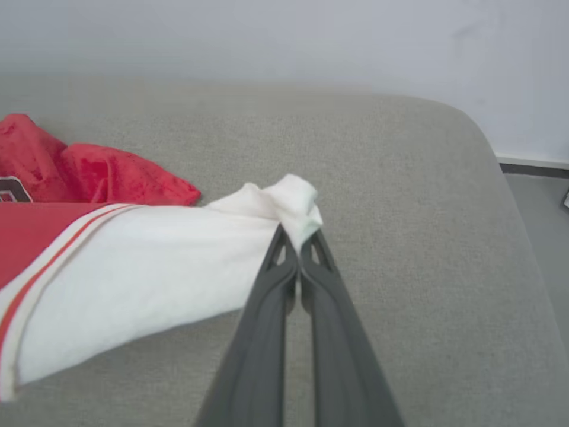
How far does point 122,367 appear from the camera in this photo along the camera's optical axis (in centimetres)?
23.4

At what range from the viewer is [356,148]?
0.357 meters

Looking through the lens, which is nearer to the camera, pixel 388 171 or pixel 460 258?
pixel 460 258

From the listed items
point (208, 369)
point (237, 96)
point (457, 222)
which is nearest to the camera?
point (208, 369)

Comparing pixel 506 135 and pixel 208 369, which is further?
pixel 506 135

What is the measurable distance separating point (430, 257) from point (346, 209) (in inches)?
3.84

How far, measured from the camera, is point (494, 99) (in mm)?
605

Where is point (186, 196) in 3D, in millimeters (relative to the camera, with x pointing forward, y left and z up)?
(294, 98, 18)

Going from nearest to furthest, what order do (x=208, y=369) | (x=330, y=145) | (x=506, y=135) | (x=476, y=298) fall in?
1. (x=208, y=369)
2. (x=476, y=298)
3. (x=330, y=145)
4. (x=506, y=135)

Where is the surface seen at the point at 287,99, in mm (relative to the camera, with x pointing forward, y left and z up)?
(404, -4, 160)

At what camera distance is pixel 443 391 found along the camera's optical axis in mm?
231

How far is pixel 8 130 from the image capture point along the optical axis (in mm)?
321

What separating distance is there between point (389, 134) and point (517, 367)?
28.5 cm

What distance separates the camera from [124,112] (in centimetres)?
37.3

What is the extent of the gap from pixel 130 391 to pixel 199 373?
0.055 m

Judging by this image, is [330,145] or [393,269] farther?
[330,145]

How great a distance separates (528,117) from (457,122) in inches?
15.76

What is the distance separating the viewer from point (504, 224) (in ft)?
1.051

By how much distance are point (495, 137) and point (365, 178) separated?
0.589 metres

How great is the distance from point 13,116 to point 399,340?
47.0 centimetres

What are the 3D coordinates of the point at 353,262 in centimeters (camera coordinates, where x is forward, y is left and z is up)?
(28.0, -6.8, -4.7)

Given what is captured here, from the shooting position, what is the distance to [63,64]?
0.596m

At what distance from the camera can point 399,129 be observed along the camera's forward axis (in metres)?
0.385
